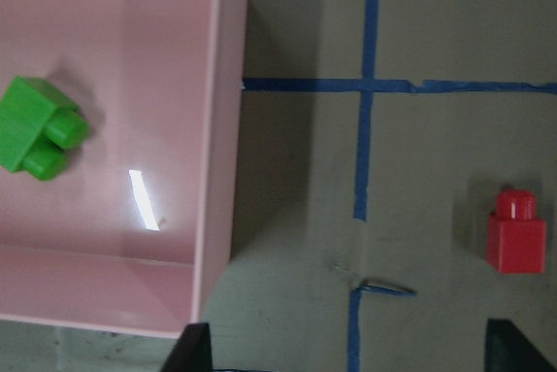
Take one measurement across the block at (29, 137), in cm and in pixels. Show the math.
Physical span: about 6.8 cm
Opposite edges: (8, 169), (60, 92)
Apparent span = sqrt((60 - 8)^2 + (169 - 92)^2) = 93 px
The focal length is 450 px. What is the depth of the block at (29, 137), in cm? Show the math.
Depth = focal length * physical span / apparent span = 450 * 6.8 / 93 = 32.9 cm
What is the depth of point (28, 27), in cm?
35.7
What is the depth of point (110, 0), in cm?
35.0
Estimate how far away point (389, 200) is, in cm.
34.9
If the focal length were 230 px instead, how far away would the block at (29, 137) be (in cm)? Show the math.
Depth = focal length * physical span / apparent span = 230 * 6.8 / 93 = 16.8 cm
